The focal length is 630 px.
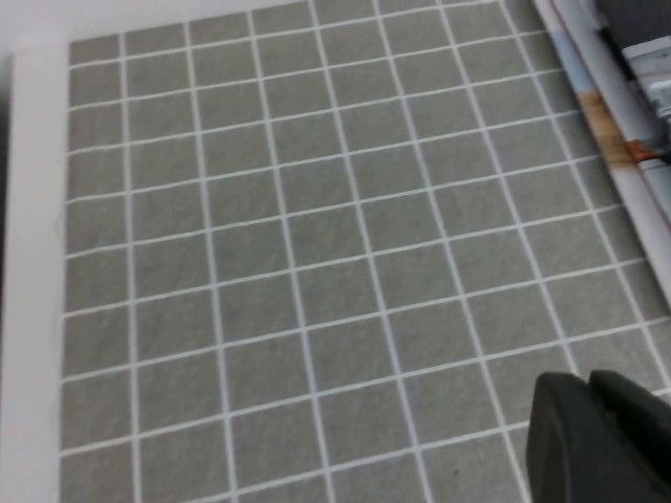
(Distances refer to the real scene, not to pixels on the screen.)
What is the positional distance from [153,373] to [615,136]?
34.1cm

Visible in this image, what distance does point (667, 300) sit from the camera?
38.7cm

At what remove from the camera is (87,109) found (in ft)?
1.615

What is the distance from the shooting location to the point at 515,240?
1.361 ft

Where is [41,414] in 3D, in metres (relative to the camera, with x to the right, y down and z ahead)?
(-0.170, 0.090, 0.375)

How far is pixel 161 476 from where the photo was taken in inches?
13.96

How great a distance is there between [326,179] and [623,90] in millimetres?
214

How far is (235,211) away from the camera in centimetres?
44.1

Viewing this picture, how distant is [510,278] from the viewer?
0.400 m

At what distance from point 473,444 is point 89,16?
427 millimetres

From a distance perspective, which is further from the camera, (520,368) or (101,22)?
(101,22)

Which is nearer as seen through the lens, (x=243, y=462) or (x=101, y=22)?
(x=243, y=462)

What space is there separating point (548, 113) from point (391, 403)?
0.817ft

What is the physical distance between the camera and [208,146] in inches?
18.51

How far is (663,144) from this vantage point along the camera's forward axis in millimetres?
418

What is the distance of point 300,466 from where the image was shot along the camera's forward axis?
35.5 cm

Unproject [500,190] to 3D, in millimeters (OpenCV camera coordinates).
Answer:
(116, -49, 436)

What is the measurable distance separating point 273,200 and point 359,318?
0.357ft

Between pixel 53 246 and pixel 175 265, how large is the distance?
87mm

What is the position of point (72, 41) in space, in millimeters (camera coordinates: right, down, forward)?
(-212, -180, 523)
